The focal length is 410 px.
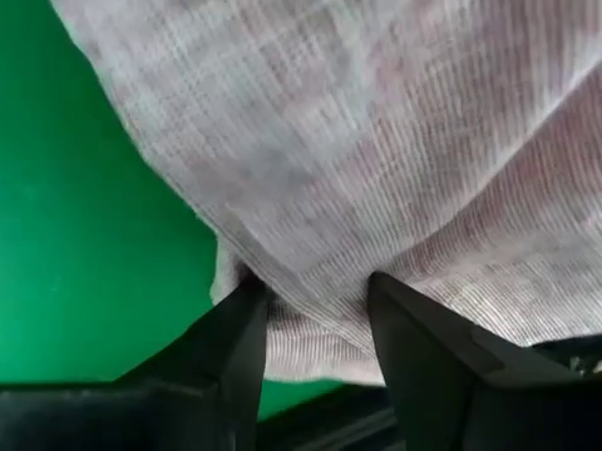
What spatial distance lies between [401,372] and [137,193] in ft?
0.230

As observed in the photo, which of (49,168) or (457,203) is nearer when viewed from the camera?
(49,168)

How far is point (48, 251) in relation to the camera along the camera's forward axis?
9.3cm

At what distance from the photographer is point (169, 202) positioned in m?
0.097

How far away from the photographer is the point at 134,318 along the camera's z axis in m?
0.117

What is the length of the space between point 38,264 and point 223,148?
5.4 centimetres

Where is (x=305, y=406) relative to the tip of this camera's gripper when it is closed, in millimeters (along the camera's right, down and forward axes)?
(-3, 63, 73)

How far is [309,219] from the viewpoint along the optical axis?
3.90 inches

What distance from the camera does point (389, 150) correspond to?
0.311 ft

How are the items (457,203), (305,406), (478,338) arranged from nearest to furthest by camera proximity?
(478,338)
(457,203)
(305,406)

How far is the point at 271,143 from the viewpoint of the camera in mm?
87

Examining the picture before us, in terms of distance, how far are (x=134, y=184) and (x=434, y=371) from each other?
72 millimetres

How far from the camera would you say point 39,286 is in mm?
98

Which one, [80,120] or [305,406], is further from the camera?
[305,406]

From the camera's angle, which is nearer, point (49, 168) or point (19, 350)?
point (49, 168)

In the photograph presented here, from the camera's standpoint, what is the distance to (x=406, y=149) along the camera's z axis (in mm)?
96

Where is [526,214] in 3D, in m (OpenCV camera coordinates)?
(0.058, -0.003, 0.108)

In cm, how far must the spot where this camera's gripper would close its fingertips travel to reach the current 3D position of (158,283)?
4.5

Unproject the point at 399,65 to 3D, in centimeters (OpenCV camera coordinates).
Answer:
(2.1, -3.4, 8.6)

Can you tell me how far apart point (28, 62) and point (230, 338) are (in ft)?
0.195

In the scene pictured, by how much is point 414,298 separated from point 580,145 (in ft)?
0.184

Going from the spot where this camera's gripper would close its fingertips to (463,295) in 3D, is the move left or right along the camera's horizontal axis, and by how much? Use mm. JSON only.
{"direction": "right", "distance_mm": 42}

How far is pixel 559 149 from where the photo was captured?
10.2 cm

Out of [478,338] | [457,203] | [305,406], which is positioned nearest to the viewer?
[478,338]

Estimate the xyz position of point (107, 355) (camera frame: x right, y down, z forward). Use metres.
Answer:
(-0.060, 0.040, 0.123)

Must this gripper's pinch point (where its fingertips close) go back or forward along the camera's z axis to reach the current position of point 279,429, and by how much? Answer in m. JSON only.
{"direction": "forward", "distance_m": 0.069}

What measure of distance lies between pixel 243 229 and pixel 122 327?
0.173ft
